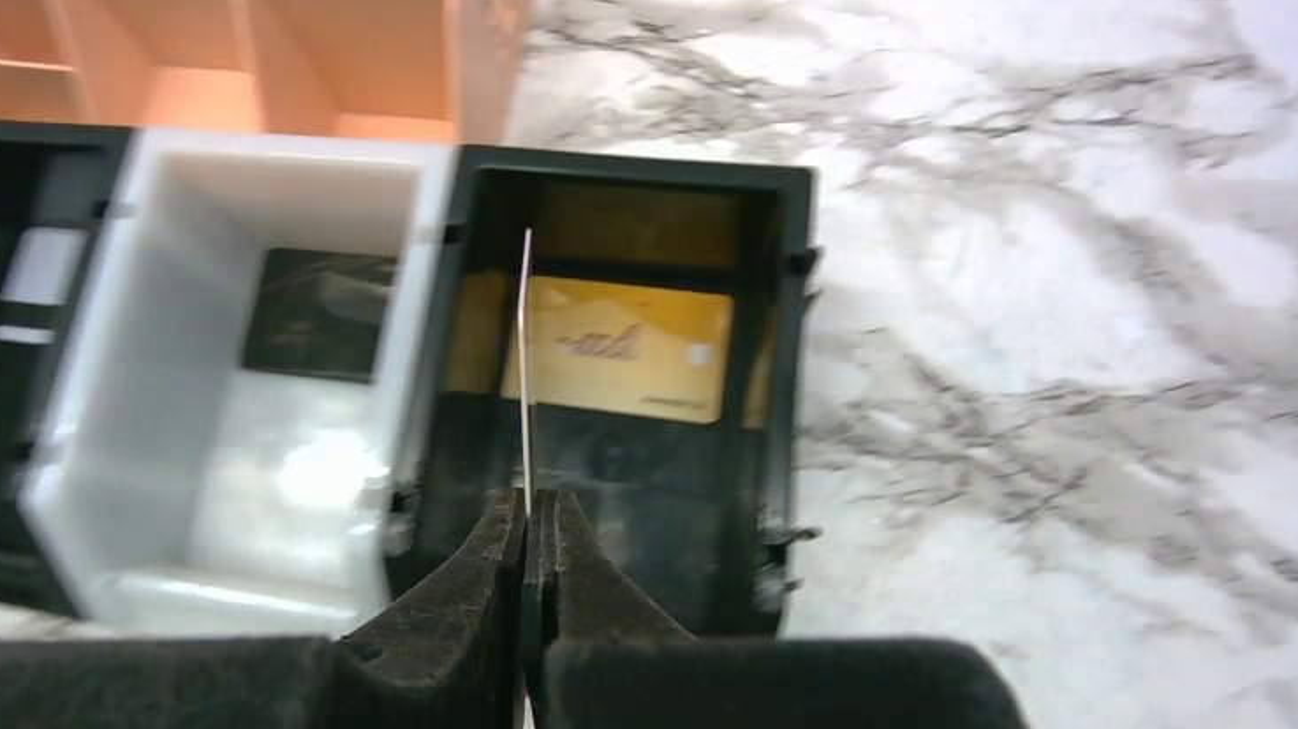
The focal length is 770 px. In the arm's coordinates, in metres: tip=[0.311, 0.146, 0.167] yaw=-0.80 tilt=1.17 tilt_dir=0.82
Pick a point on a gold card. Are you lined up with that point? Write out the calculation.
Gold card: pixel (624, 338)
Where the gripper would land if it went straight down: (597, 571)
Gap right in the image ≈ 0.013 m
Gap up in the image ≈ 0.093 m
Image right, in the arm's axes = (cos(yaw), sin(yaw)) = (cos(-0.80), sin(-0.80)) = (0.697, -0.717)
Image up, in the arm's axes = (-sin(yaw), cos(yaw)) = (0.717, 0.697)
Move = gap right * image right + gap up * image up = 0.013 * (0.697, -0.717) + 0.093 * (0.717, 0.697) = (0.076, 0.055) m
Goal = tip + move = (0.311, 0.146) + (0.076, 0.055) = (0.387, 0.201) m
Distance to move = sqrt(0.076^2 + 0.055^2) = 0.094 m
Lined up (within 0.02 m)? 0.094 >= 0.02, so no
